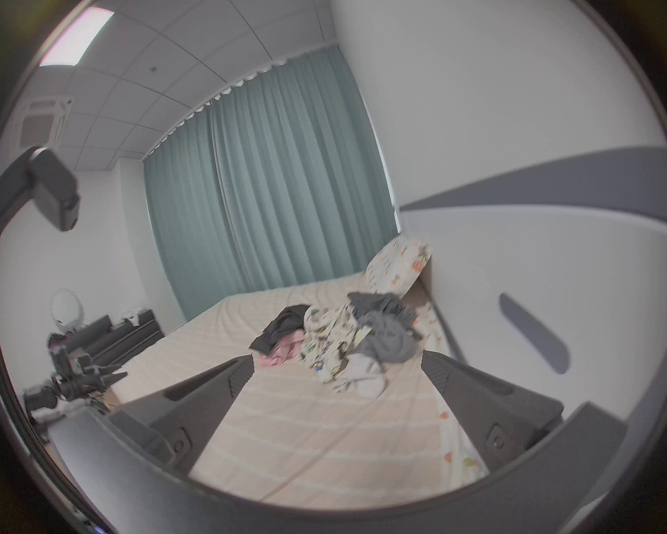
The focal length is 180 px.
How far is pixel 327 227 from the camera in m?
1.710

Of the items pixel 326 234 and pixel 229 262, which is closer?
pixel 326 234

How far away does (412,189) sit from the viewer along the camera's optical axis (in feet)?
2.551

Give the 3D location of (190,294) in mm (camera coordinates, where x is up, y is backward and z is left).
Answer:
(-411, -2235, 2126)

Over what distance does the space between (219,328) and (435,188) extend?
1.421 meters

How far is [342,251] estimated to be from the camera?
175.6cm

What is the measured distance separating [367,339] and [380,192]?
1.425 meters

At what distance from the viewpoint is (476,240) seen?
11.50 inches

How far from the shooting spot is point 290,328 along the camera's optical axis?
693 millimetres

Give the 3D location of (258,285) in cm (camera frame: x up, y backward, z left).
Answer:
(-21.4, -198.1, 85.8)

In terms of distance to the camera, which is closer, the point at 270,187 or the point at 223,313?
the point at 223,313

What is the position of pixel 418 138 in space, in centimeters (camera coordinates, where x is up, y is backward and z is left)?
(43.4, -49.1, -29.0)

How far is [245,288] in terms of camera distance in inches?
78.90

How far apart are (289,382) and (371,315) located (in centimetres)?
38.6

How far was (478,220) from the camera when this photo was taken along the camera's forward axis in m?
0.270

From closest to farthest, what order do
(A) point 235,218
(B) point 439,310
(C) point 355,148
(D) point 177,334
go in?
(B) point 439,310
(D) point 177,334
(C) point 355,148
(A) point 235,218

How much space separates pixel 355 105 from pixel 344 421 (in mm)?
2176

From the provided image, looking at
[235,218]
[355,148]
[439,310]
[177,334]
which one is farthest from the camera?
[235,218]

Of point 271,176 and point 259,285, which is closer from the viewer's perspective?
point 271,176

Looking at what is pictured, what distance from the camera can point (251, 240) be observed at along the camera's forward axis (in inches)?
72.58

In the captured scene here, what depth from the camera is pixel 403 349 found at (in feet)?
1.596

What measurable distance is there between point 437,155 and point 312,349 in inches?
29.44

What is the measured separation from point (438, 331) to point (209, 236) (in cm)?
239.4
